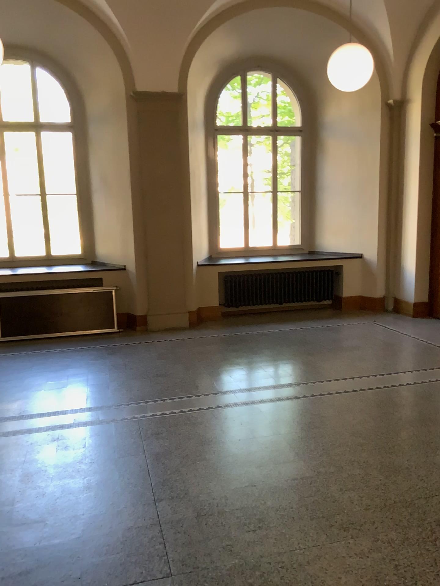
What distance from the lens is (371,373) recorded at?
15.9 feet

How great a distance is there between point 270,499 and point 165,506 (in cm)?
60

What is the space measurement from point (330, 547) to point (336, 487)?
0.53 metres

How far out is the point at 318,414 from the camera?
3920 mm

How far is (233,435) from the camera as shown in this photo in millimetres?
3604

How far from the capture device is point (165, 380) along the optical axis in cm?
487

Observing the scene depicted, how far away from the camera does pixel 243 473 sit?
3.05 metres

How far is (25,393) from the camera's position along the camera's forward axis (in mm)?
4484

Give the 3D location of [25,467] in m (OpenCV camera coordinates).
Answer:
(-1.28, 1.19, 3.21)

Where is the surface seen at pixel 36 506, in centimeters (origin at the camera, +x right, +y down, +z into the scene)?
(-104, 125, 278)

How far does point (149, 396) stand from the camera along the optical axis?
4441 millimetres

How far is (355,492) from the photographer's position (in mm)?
2830

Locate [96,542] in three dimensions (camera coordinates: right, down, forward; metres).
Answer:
(-0.62, 1.29, 2.45)

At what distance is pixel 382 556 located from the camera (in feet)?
7.58

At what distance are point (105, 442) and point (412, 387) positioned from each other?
2.73m
